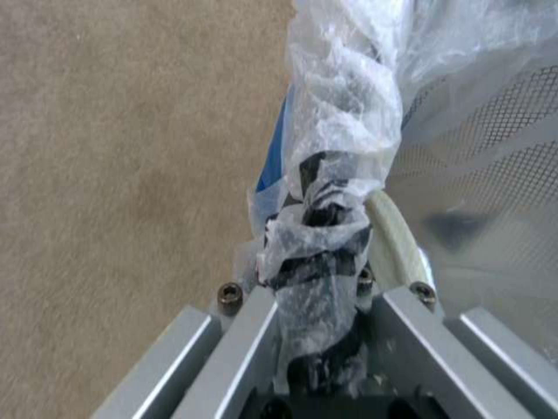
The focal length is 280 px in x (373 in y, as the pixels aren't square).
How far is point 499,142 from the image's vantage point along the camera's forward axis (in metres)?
0.188

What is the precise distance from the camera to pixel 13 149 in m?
0.357

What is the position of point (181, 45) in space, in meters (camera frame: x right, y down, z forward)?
(-0.163, -0.205, 0.460)

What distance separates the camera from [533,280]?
0.633ft

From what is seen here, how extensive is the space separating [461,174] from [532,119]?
4.9 cm

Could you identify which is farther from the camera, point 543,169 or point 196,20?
point 196,20

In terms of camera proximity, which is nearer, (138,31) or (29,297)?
(29,297)

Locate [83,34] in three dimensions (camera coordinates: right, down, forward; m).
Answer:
(-0.298, -0.201, 0.422)

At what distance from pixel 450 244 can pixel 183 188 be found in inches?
12.83

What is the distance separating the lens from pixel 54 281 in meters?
0.330

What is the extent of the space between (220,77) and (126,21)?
16.1cm

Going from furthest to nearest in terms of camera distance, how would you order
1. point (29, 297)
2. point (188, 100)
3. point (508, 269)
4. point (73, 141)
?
point (188, 100)
point (73, 141)
point (29, 297)
point (508, 269)

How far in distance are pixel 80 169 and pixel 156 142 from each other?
98mm

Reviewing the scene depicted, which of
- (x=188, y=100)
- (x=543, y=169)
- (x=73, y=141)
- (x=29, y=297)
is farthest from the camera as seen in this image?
(x=188, y=100)

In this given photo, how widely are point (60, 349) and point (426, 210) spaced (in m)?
0.399

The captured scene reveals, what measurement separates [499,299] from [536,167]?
3.10 inches

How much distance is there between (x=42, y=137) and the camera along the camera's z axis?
36.9 cm

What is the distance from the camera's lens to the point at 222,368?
0.068m

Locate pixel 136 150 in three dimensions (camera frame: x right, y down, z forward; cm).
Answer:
(-20.3, -6.5, 39.6)

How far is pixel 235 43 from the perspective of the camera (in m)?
0.488

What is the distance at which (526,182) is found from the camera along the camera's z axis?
0.605ft

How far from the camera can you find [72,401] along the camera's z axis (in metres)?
0.307

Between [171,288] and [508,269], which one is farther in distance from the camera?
[171,288]
